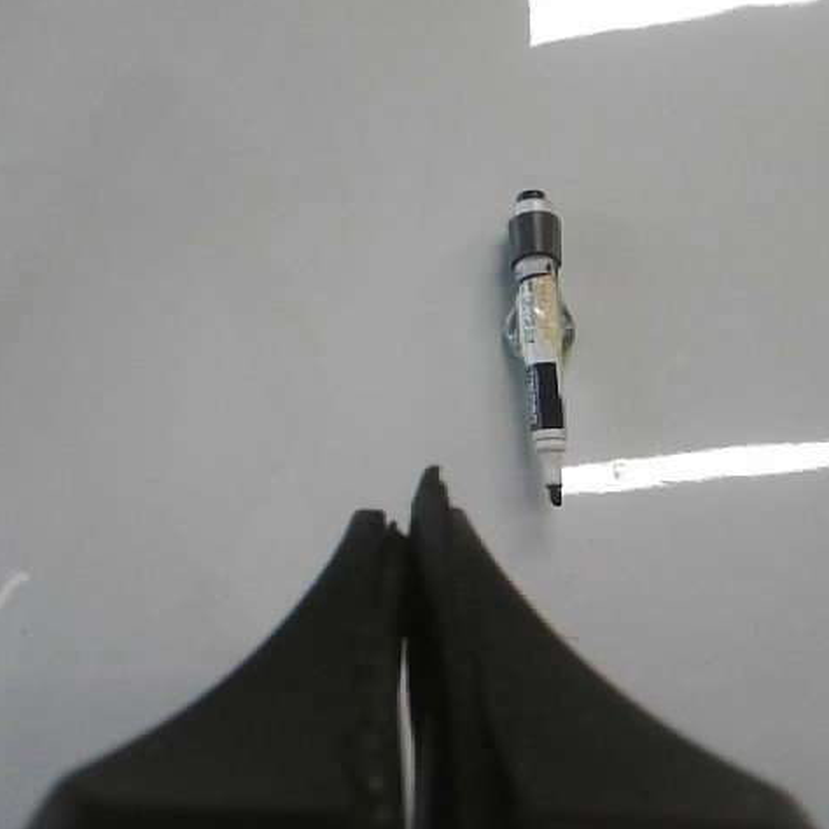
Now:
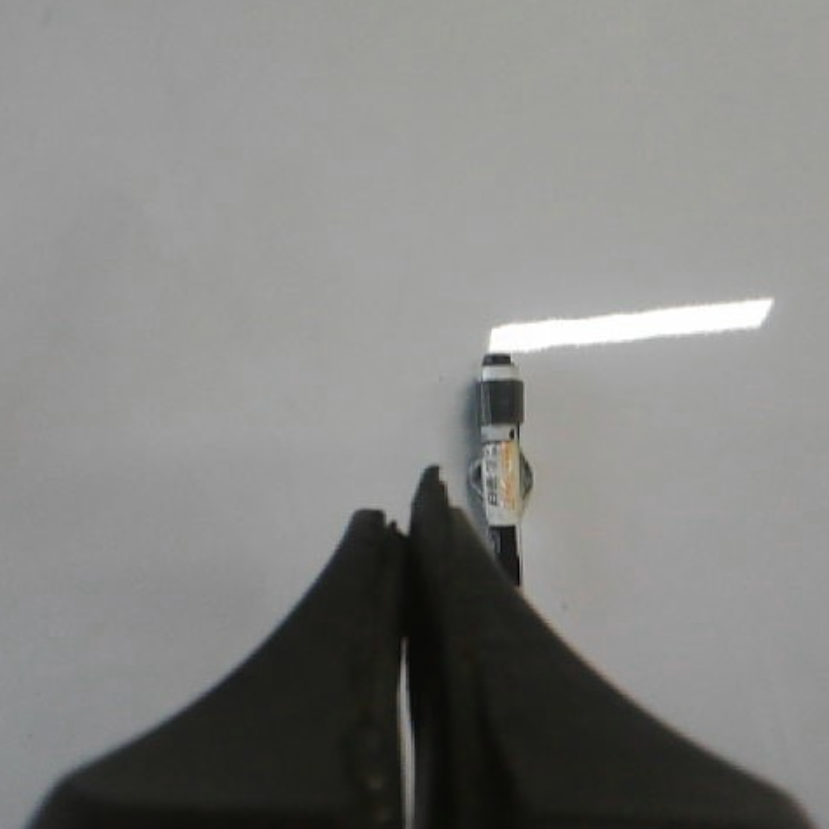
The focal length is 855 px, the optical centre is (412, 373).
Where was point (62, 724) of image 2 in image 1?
[59, 616]
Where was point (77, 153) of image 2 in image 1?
[112, 42]
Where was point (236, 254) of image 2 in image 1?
[262, 125]
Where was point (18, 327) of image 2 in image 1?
[44, 204]
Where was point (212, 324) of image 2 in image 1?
[236, 192]
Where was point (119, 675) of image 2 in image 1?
[125, 559]
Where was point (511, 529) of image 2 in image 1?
[551, 366]
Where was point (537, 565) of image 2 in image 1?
[585, 427]
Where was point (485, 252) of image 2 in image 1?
[515, 109]
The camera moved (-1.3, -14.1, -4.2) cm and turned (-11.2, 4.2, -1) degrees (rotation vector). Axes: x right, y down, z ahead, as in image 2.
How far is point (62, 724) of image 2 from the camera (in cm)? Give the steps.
Match in image 1: (59, 616)
Lens distortion: small
Without the rotation = (59, 616) rotated by (11.2, -4.2, 1) degrees = (-6, 441)
Shift in y = 441 - 724 = -283 px
Pixels from centre = 441 - 373 = 68 px
Depth = (focal length × move down - pixels from centre × move ahead) / shift = (855 × (-14.1) - 68 × (-4.2)) / (-283) = (-12055.5 - (-285.6)) / (-283) = -11769.9 / (-283) = 41.6 cm
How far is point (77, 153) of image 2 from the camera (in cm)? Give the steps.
Match in image 1: (112, 42)
Lens distortion: small
Without the rotation = (112, 42) rotated by (11.2, -4.2, 1) degrees = (11, -190)
Shift in y = -190 - 153 = -343 px
Pixels from centre = -190 - 373 = -563 px
Depth = (focal length × move down - pixels from centre × move ahead) / shift = (855 × (-14.1) - (-563) × (-4.2)) / (-343) = (-12055.5 - 2364.6) / (-343) = -14420.1 / (-343) = 42.0 cm
